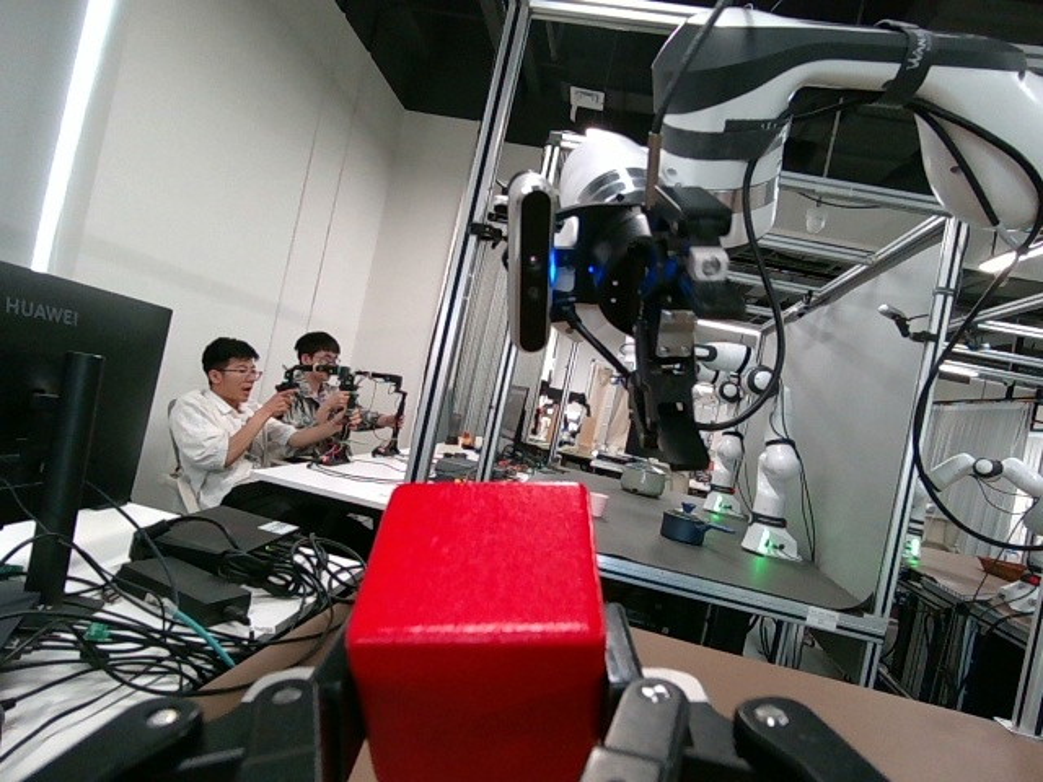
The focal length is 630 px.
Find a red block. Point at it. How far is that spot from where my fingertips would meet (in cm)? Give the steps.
Where the fingertips would meet: pixel (487, 636), depth ≈ 16.4 cm
Red block: pixel (475, 636), depth ≈ 11.2 cm
Forward = object depth − fingertip depth = 11.2 − 16.4 = -5.2 cm
Right of the fingertips ≈ 0.1 cm
Down from the fingertips ≈ -2.0 cm
Total distance = √(forward² + right² + down²) = √((-5.2)² + 0.1² + (-2.0)²) = 5.6 cm
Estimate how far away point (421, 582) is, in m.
0.12
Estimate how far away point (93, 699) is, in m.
0.64
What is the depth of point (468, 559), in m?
0.13
